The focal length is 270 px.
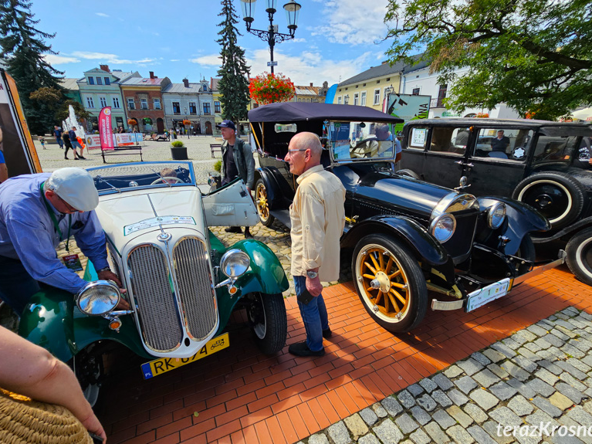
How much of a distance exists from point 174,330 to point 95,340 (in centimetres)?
49

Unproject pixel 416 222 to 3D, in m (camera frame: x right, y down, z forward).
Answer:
(1.23, 0.01, 2.82)

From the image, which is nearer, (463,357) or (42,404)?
(42,404)

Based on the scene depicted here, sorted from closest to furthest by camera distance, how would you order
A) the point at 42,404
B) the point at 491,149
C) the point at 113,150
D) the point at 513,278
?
the point at 42,404 < the point at 513,278 < the point at 491,149 < the point at 113,150

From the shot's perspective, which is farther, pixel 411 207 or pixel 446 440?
pixel 411 207

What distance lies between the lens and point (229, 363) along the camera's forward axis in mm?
2456

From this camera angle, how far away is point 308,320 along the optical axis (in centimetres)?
239

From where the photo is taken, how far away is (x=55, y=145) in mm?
23064

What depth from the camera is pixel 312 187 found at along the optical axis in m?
2.06

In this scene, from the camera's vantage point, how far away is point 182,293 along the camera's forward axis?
201cm

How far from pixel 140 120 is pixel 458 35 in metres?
48.8

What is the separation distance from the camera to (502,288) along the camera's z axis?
8.45 ft

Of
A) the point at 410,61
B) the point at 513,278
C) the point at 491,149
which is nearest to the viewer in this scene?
the point at 513,278

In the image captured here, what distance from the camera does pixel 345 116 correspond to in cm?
374

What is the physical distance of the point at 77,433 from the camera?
786 millimetres

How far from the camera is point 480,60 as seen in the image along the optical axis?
7284 mm

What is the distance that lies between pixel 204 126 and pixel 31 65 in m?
23.2

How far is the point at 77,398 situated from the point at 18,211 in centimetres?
151

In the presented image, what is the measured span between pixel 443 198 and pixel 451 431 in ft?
6.86

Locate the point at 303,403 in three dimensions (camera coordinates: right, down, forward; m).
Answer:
(0.06, 1.39, 2.11)

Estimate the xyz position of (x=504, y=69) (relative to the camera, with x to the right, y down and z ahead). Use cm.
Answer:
(527, -385, 701)

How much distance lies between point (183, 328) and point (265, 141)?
4.35 meters
